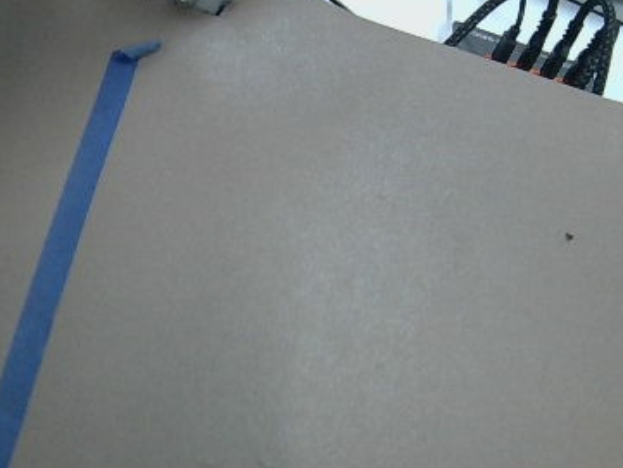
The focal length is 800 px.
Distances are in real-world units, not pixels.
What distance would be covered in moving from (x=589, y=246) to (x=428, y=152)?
7.5 centimetres

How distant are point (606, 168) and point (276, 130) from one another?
5.75 inches

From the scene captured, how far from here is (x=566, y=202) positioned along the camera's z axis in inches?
13.05

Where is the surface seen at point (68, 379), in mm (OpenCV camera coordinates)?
(-74, 44, 240)

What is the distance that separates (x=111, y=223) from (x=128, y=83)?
58 mm

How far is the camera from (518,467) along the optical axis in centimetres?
27.2

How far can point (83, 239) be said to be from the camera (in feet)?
0.858

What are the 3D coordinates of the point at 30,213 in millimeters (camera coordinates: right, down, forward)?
(-92, -7, 260)

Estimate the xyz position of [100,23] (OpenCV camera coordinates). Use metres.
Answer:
(-0.079, -0.079, 0.302)

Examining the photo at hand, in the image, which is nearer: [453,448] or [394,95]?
[453,448]

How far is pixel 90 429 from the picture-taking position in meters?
0.235

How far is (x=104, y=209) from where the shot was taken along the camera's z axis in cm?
26.9

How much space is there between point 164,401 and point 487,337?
0.120m

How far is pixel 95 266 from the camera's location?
0.848 feet

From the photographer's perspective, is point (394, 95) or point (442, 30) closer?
point (394, 95)

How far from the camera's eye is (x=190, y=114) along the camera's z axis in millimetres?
296

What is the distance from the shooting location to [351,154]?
31.0 centimetres

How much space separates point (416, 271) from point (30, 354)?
13.8 centimetres

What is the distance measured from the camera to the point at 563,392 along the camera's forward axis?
0.290 metres

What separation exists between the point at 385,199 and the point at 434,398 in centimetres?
7.8

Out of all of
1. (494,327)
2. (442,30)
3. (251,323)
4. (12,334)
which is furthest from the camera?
(442,30)

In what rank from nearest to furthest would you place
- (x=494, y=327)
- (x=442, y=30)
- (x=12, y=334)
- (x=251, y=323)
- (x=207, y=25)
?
(x=12, y=334)
(x=251, y=323)
(x=494, y=327)
(x=207, y=25)
(x=442, y=30)

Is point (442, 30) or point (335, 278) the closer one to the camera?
point (335, 278)
